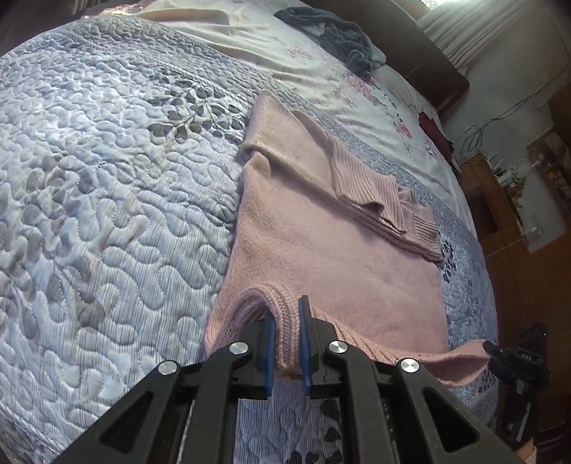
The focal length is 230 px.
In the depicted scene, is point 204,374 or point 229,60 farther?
point 229,60

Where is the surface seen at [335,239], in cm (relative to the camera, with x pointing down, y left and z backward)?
(1.1, -6.7, -31.0)

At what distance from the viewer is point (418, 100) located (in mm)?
1180

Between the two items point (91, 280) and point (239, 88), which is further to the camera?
point (239, 88)

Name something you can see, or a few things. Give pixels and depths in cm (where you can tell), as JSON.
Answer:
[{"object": "dark headboard", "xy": [431, 57]}, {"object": "floral sheet", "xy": [324, 72], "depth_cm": 65.5}, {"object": "shelf clutter", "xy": [552, 174]}, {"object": "pale blue quilted bedspread", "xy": [96, 197], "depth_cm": 15.2}, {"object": "sweater", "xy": [324, 258], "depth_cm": 27.9}]

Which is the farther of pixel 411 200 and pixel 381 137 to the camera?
pixel 381 137

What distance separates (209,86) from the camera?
1.035 feet

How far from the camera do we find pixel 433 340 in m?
0.32

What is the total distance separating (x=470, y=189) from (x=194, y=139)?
2.45 m

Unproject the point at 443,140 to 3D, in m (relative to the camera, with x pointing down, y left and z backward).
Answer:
(-0.602, -1.012, -1.164)

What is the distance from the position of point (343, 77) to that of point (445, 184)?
0.61 m

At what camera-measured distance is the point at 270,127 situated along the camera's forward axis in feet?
1.07

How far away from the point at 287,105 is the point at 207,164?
0.918 feet

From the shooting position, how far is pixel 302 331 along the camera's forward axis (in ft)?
0.30

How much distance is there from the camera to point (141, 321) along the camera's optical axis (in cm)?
13.9

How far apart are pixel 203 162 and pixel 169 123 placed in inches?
2.90

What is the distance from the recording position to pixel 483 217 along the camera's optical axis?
1.56m

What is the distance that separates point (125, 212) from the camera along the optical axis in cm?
16.5
